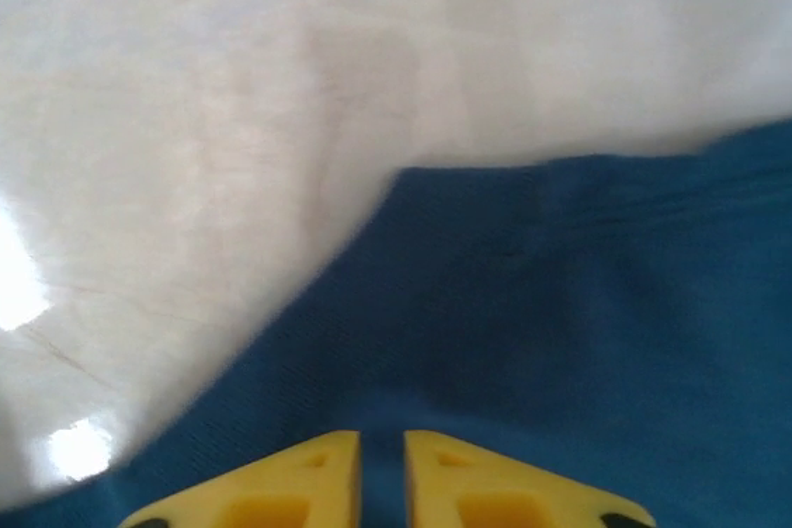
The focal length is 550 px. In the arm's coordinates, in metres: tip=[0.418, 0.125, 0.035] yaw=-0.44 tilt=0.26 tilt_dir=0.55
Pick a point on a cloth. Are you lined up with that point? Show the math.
Cloth: pixel (612, 320)
Spot straight below the gripper: (372, 423)
Gap right in the image ~ 0.045 m
Gap up in the image ~ 0.019 m
Image right, in the arm's axes = (cos(yaw), sin(yaw)) = (cos(-0.44), sin(-0.44)) = (0.905, -0.426)
Image up, in the arm's axes = (-sin(yaw), cos(yaw)) = (0.426, 0.905)
Move = gap right * image right + gap up * image up = 0.045 * (0.905, -0.426) + 0.019 * (0.426, 0.905) = (0.049, -0.002) m
New position = tip + move = (0.418, 0.125) + (0.049, -0.002) = (0.467, 0.123) m
Distance to move = sqrt(0.049**2 + (-0.002)**2) = 0.049 m
Lined up (within 0.02 m)? 0.049 >= 0.02, so no
